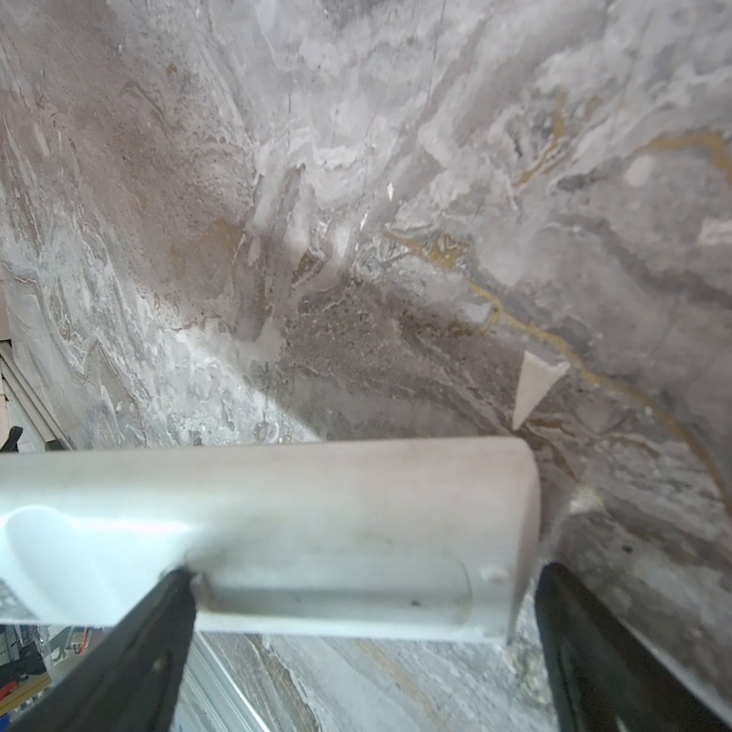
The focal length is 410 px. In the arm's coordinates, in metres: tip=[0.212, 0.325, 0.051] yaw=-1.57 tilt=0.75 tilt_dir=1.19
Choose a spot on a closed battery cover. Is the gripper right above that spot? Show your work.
Closed battery cover: pixel (335, 587)
Where the gripper would land: (357, 591)
Error right in the picture ≈ 0.002 m
Error up in the picture ≈ 0.008 m
Picture right, in the arm's axes = (cos(yaw), sin(yaw)) = (cos(-1.57), sin(-1.57)) = (0.001, -1.000)
Picture up, in the arm's axes = (-sin(yaw), cos(yaw)) = (1.000, 0.001)
Move = error right × picture right + error up × picture up = 0.002 × (0.001, -1.000) + 0.008 × (1.000, 0.001) = (0.008, -0.002) m
Target = tip + move = (0.212, 0.325) + (0.008, -0.002) = (0.220, 0.323) m
Length of the move = √(0.008² + (-0.002)²) = 0.008 m
Lined up (within 0.02 m)? 0.008 < 0.02, so yes
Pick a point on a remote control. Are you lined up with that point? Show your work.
Remote control: pixel (309, 503)
Where the gripper would land: (357, 591)
Error right in the picture ≈ -0.004 m
Error up in the picture ≈ 0.024 m
Picture right, in the arm's axes = (cos(yaw), sin(yaw)) = (cos(-1.57), sin(-1.57)) = (0.001, -1.000)
Picture up, in the arm's axes = (-sin(yaw), cos(yaw)) = (1.000, 0.001)
Move = error right × picture right + error up × picture up = -0.004 × (0.001, -1.000) + 0.024 × (1.000, 0.001) = (0.024, 0.004) m
Target = tip + move = (0.212, 0.325) + (0.024, 0.004) = (0.236, 0.329) m
Length of the move = √(0.024² + 0.004²) = 0.024 m
Lined up (within 0.02 m)? 0.024 ≥ 0.02, so no
